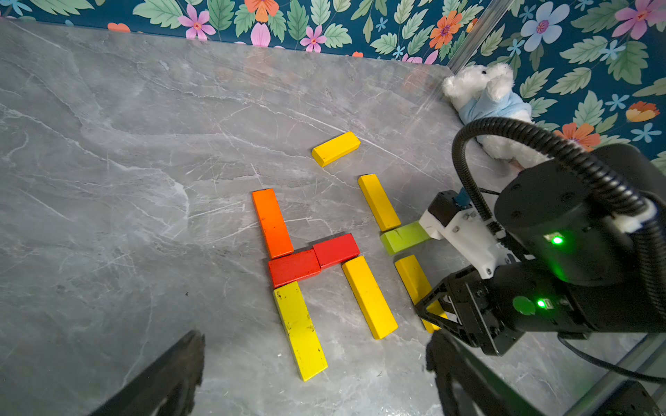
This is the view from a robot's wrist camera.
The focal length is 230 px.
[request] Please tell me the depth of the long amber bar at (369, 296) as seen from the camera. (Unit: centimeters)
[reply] Depth: 28.8 centimeters.
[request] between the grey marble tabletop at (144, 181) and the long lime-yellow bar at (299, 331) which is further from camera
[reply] The grey marble tabletop is the farther one.
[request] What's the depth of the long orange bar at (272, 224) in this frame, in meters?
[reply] Around 0.295 meters.
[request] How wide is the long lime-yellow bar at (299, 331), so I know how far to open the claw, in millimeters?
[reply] 29 millimeters
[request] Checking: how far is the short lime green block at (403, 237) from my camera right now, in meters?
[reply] About 0.344 meters.
